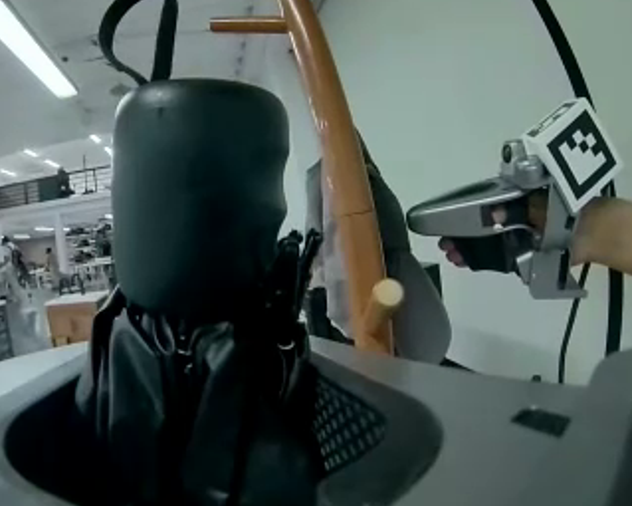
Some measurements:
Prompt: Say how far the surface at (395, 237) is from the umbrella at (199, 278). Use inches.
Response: 12.2

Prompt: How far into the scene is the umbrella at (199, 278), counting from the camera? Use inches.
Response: 3.3

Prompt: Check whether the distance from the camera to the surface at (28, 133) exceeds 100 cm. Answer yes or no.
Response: yes

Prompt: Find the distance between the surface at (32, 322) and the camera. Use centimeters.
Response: 262.5

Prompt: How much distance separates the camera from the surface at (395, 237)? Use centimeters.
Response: 36.4

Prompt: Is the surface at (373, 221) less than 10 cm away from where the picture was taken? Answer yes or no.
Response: no

